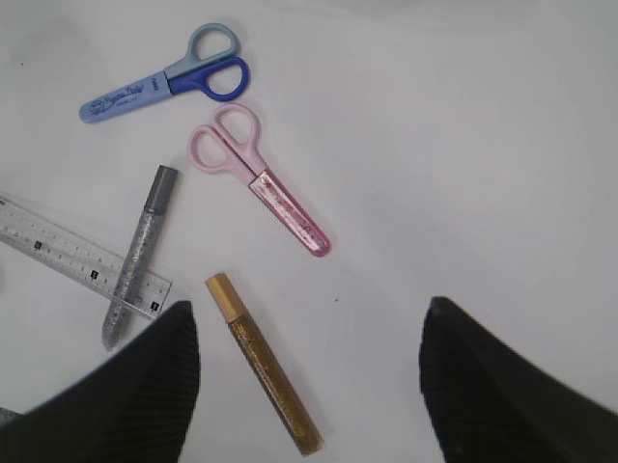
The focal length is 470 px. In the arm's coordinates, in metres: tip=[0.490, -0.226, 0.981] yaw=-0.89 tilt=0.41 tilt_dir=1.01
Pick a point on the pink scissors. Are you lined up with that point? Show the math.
Pink scissors: pixel (243, 161)
Where the gripper would land: (343, 240)
Offset right in the image ≈ -0.068 m
Offset up in the image ≈ 0.053 m
Image right, in the arm's axes = (cos(yaw), sin(yaw)) = (cos(-0.89), sin(-0.89)) = (0.629, -0.777)
Image up, in the arm's axes = (-sin(yaw), cos(yaw)) = (0.777, 0.629)
Move = offset right × image right + offset up × image up = -0.068 × (0.629, -0.777) + 0.053 × (0.777, 0.629) = (-0.002, 0.086) m
New position = tip + move = (0.490, -0.226) + (-0.002, 0.086) = (0.488, -0.140) m
Distance to move = √((-0.002)² + 0.086²) = 0.086 m
Lined up (within 0.02 m)? 0.086 ≥ 0.02, so no
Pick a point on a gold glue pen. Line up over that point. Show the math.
Gold glue pen: pixel (294, 417)
Where the gripper would land: (343, 240)
Offset right in the image ≈ -0.030 m
Offset up in the image ≈ -0.110 m
Image right, in the arm's axes = (cos(yaw), sin(yaw)) = (cos(-0.89), sin(-0.89)) = (0.629, -0.777)
Image up, in the arm's axes = (-sin(yaw), cos(yaw)) = (0.777, 0.629)
Move = offset right × image right + offset up × image up = -0.030 × (0.629, -0.777) + (-0.110) × (0.777, 0.629) = (-0.104, -0.046) m
New position = tip + move = (0.490, -0.226) + (-0.104, -0.046) = (0.386, -0.272) m
Distance to move = √((-0.104)² + (-0.046)²) = 0.114 m
Already lined up (within 0.02 m)? 0.114 ≥ 0.02, so no
